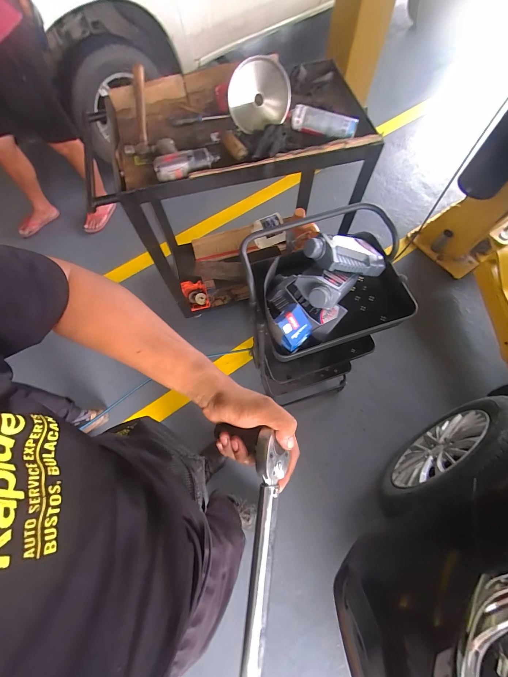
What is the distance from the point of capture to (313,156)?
807mm

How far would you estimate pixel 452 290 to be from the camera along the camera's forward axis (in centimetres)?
152.8

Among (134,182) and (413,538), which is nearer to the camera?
(413,538)

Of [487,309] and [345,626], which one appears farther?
[487,309]

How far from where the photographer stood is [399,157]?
5.969ft

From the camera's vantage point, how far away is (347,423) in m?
1.322

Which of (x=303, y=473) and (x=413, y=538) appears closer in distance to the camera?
(x=413, y=538)

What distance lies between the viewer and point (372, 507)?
42.86 inches

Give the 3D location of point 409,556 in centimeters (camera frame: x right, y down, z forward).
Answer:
(42.4, 59.4, 75.7)

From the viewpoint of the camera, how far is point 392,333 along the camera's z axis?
4.609ft

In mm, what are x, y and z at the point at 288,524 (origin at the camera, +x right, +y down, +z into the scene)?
(143, 774, 1153)

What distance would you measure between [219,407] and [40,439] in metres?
0.166

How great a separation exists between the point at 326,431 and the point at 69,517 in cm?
126.6

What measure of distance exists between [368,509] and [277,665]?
643 mm

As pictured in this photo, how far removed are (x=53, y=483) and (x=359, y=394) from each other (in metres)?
1.359

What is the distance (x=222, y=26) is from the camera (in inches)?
59.51

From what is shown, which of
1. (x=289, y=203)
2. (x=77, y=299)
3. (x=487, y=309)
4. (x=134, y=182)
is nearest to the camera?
(x=77, y=299)

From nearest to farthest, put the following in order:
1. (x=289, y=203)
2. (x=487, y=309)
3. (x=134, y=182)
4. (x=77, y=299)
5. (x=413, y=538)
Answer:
(x=77, y=299) < (x=413, y=538) < (x=134, y=182) < (x=487, y=309) < (x=289, y=203)

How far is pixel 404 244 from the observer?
1.579 meters

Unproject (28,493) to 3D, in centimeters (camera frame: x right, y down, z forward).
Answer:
(-14.1, 9.7, 17.4)

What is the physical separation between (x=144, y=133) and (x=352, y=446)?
142.7cm

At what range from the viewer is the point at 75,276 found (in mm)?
320

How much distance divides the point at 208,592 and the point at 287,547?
816mm
